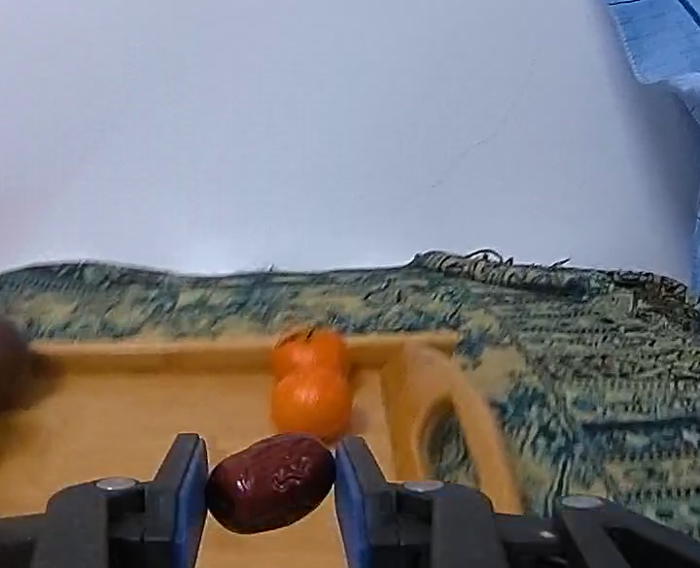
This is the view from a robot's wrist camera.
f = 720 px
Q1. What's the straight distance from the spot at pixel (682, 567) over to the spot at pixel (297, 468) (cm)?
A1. 7.9 cm

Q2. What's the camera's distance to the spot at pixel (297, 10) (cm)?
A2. 67.7 cm

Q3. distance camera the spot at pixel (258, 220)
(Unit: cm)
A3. 73.0 cm

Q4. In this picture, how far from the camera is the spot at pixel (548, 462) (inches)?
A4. 12.2 in

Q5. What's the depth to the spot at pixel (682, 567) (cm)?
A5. 7.6 cm

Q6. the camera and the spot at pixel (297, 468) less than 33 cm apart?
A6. yes

